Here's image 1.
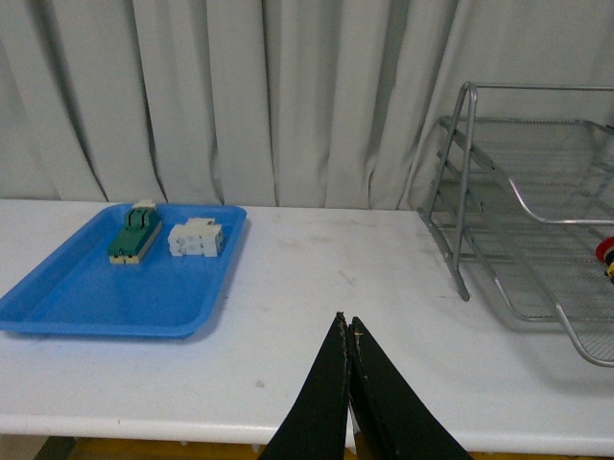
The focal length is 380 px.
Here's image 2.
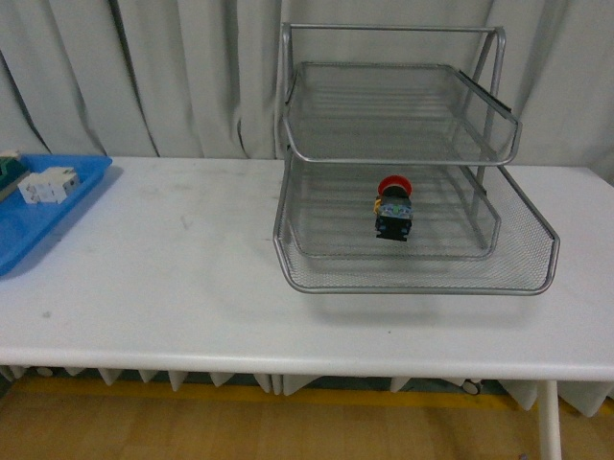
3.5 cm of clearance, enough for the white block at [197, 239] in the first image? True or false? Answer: False
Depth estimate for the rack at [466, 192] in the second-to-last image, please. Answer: About 53.2 cm
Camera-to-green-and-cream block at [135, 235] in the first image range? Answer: About 64.1 cm
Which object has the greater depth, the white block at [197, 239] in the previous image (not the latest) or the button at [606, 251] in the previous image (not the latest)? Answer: The white block
